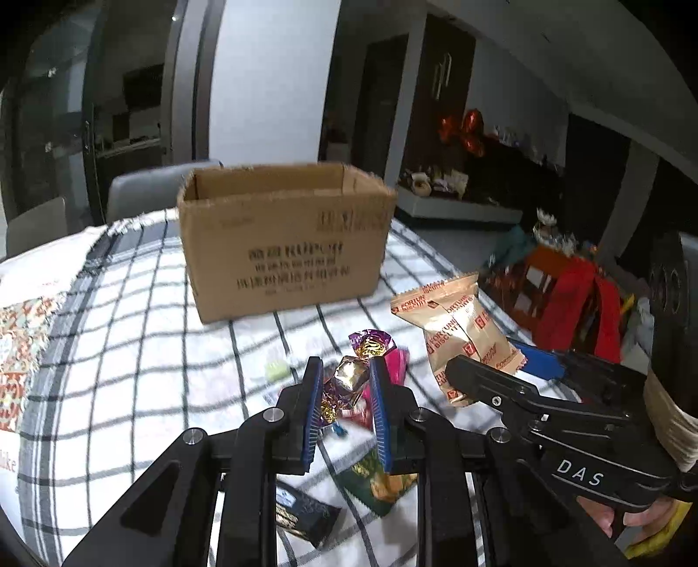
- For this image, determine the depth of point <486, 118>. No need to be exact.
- Point <486, 118> sits 224cm from the camera.
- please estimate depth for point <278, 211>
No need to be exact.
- The depth at point <278, 211> is 24cm.
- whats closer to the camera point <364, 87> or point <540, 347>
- Depth-wise, of point <364, 87> and point <540, 347>, the nearer is point <540, 347>.
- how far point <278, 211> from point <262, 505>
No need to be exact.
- A straight line from point <278, 211> to point <262, 505> would be 24cm long.
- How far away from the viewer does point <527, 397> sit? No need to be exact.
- The z-distance from the camera to point <527, 397> is 9cm.
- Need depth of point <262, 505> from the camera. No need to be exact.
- The z-distance from the camera to point <262, 505> is 4cm.
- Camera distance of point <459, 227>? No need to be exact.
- From the lens, point <459, 227> is about 271cm away.
